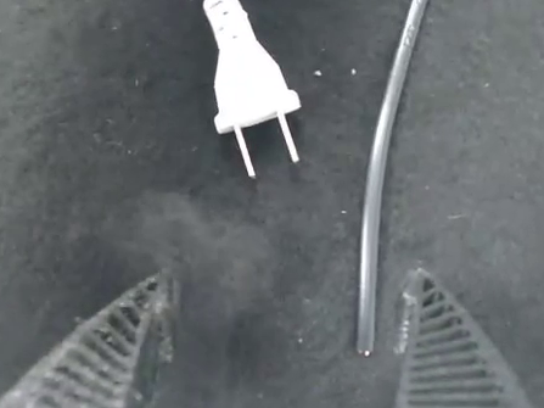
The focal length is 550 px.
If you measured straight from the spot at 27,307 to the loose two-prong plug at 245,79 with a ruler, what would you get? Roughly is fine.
I get 3 inches.

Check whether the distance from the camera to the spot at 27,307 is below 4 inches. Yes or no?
No.

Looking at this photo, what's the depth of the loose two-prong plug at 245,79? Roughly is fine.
I'd say 6 inches.

